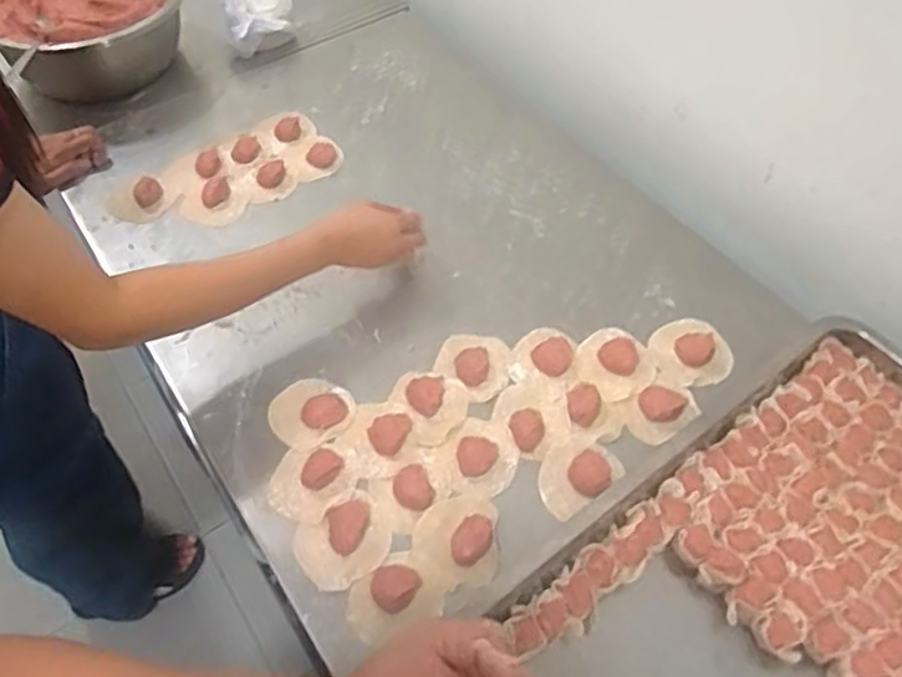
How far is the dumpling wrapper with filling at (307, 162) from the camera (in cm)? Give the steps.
Endpoints: (288, 171), (342, 150)
Physical size: about 7.8 cm
Size in the image = sqrt((342 - 288)^2 + (171 - 150)^2) = 58 px
Focal length: about 740 px
Depth = focal length * physical size / size in the image = 740 * 7.8 / 58 = 99.5 cm
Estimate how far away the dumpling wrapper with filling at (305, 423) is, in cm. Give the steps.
Endpoints: (277, 438), (342, 387)
Physical size: about 8.1 cm
Size in the image = sqrt((342 - 277)^2 + (438 - 387)^2) = 83 px
Depth = focal length * physical size / size in the image = 740 * 8.1 / 83 = 72.2 cm
